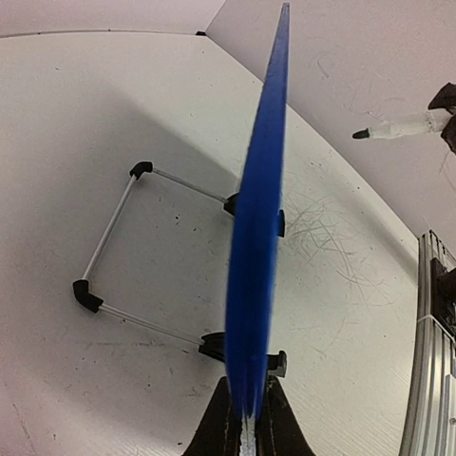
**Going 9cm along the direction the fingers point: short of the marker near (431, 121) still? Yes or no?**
no

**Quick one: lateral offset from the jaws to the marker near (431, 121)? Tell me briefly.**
From here, 7.5cm to the right.

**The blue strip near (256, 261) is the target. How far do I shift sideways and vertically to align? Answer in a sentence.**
The move is 0.1cm to the right and 5.7cm up.

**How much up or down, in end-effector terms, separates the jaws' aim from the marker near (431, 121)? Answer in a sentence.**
You need 7.5cm up.

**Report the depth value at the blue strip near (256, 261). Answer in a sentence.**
It's 5.6cm away.

